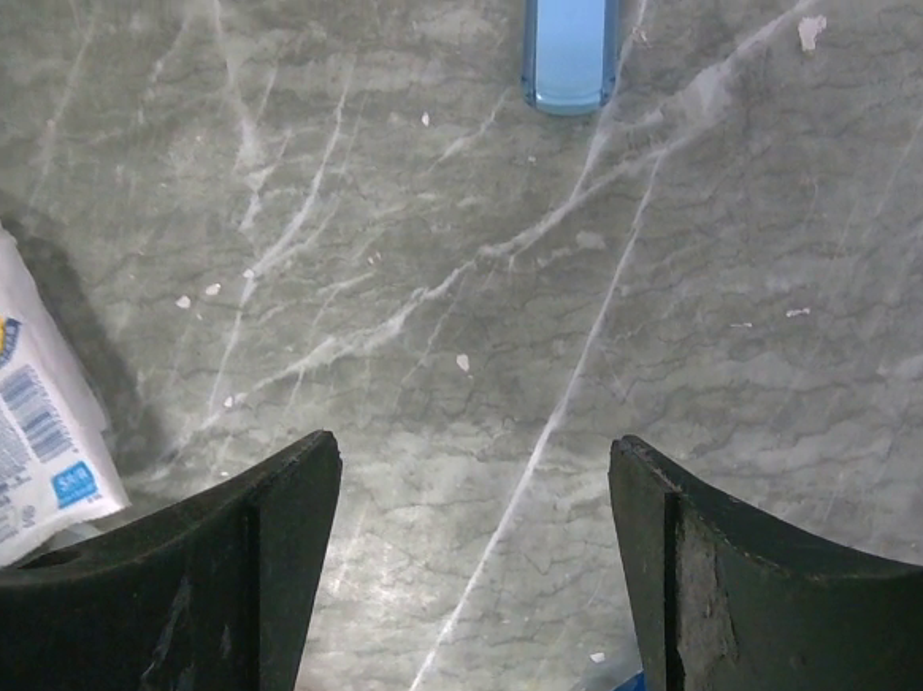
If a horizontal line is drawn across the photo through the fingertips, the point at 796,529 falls below it.
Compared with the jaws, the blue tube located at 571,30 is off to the right.
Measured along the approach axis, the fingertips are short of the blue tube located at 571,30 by 0.099 m.
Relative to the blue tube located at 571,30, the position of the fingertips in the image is lower.
